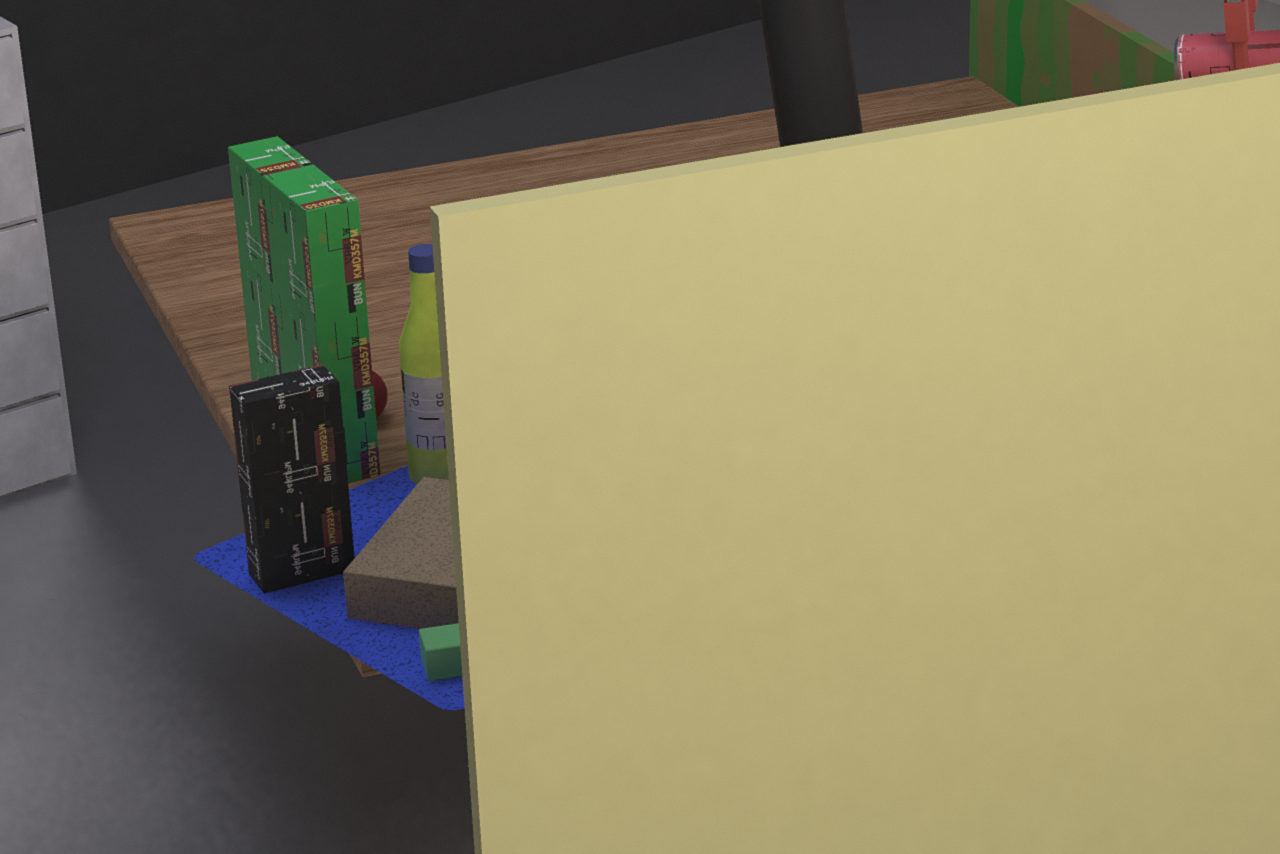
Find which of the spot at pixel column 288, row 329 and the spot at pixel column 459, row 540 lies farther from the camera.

spot at pixel column 288, row 329

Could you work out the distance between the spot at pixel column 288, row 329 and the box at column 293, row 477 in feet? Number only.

0.8

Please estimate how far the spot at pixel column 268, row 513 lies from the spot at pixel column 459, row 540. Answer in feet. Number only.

1.8

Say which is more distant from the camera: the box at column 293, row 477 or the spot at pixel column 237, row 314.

spot at pixel column 237, row 314

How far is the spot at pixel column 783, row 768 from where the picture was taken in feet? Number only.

7.3

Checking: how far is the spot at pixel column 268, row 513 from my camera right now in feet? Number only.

8.4

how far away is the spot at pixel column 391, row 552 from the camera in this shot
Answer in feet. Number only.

8.4

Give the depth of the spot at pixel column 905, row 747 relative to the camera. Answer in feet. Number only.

7.4

